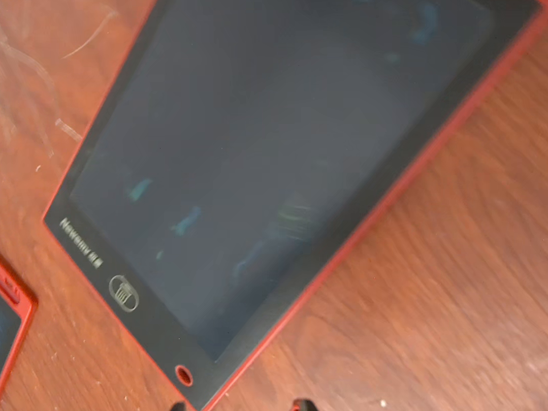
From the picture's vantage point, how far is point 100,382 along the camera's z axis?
0.184 m

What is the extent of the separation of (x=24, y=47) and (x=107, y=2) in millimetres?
65

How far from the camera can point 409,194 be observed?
136mm

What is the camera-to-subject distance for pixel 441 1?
0.429 ft

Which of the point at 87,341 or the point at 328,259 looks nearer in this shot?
the point at 328,259

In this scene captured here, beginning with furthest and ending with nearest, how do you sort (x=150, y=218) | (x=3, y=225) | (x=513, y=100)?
(x=3, y=225) → (x=150, y=218) → (x=513, y=100)

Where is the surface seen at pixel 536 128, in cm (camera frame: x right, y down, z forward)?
(8.7, -2.3, 12.3)

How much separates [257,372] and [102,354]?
0.095 meters

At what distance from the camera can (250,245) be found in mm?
155

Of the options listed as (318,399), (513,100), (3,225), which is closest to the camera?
(513,100)

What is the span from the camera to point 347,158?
142 mm

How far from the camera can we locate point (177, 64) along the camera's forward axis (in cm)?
16.5

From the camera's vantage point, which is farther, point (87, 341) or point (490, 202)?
point (87, 341)

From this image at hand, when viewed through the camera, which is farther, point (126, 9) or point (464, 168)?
point (126, 9)

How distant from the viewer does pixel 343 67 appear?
14.2 cm

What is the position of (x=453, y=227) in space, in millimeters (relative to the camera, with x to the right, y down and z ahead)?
(66, 8, 131)

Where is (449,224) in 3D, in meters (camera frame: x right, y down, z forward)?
(0.064, 0.007, 0.132)

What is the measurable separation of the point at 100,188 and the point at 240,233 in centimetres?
8.6

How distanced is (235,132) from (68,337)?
15.3cm

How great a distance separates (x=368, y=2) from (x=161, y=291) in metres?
0.150

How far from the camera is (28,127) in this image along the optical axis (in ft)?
0.652

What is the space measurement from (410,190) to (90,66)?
0.171 metres

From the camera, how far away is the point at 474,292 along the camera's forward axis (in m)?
0.129
